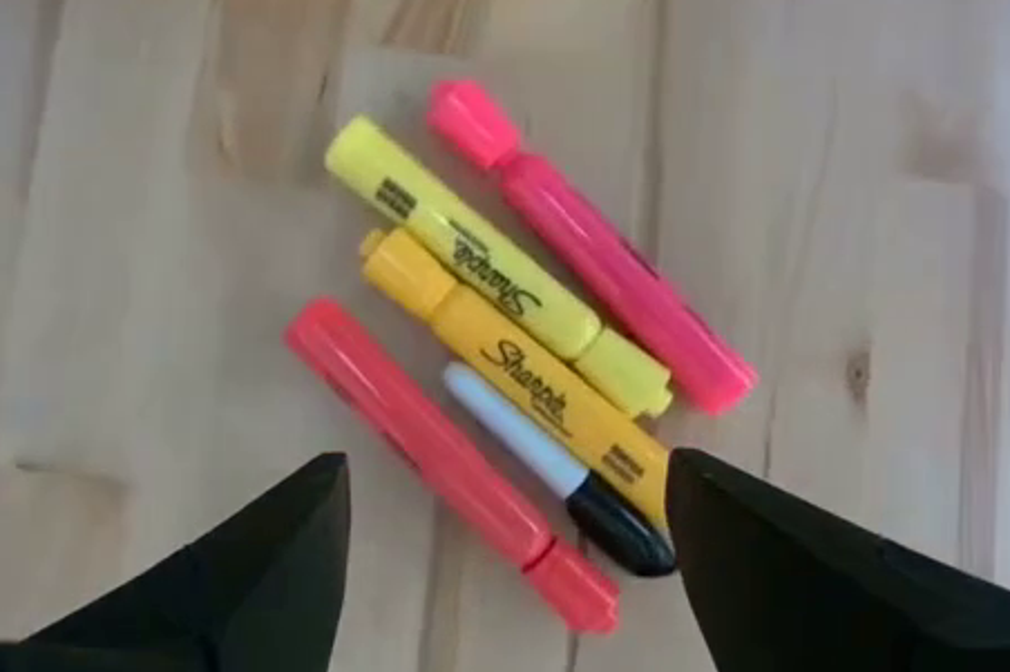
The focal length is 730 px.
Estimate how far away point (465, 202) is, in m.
0.22
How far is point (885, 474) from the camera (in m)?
0.22
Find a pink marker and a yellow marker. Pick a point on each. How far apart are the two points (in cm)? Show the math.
Pink marker: at (713, 373), depth ≈ 20.7 cm
Yellow marker: at (365, 157), depth ≈ 20.5 cm
Offset in the image plane ≈ 11.6 cm
Depth offset = 20.7 - 20.5 = 0.2 cm
Total distance = sqrt(offset in the image plane^2 + depth offset^2) = sqrt(11.6^2 + 0.2^2) = 11.6 cm
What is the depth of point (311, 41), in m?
0.22
